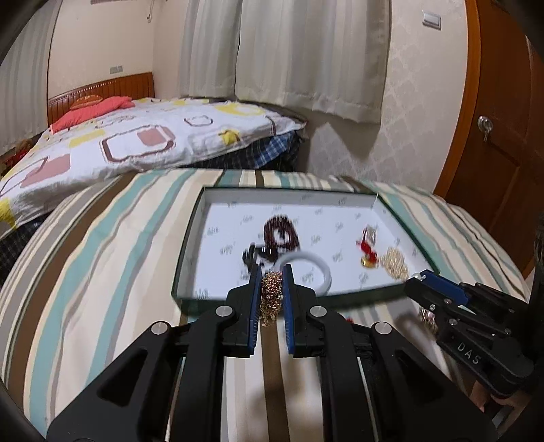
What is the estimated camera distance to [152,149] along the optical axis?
55.6cm

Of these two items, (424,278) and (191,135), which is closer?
(424,278)

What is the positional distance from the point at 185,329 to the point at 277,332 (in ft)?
0.47

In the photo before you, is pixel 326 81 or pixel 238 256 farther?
pixel 326 81

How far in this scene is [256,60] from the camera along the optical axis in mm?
907

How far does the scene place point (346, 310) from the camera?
21.0 cm

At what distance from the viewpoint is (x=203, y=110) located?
34.58 inches

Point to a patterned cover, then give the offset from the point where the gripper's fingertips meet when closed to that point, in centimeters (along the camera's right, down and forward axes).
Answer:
(135, 139), offset (-45.7, -30.3, 42.6)

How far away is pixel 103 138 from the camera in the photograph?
0.53m

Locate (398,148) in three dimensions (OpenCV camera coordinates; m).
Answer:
(0.557, -0.315, 0.768)

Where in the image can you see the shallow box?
(340,195)

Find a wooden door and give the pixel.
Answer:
(493,136)

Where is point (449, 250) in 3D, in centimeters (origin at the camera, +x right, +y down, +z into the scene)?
(35.8, 6.3, 30.8)

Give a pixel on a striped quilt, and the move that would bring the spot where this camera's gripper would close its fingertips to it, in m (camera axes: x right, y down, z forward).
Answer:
[102,271], offset (-0.223, 0.034, 0.071)

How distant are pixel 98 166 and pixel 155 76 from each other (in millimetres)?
2314

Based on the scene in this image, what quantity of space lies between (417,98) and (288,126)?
0.62 m

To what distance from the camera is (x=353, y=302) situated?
0.678 ft

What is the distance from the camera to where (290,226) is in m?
0.31

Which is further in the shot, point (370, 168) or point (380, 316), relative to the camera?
point (370, 168)

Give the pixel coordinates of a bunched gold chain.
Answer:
(270, 294)

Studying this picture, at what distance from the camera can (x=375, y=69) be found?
61.8 centimetres

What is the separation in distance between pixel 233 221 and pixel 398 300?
10.31 inches
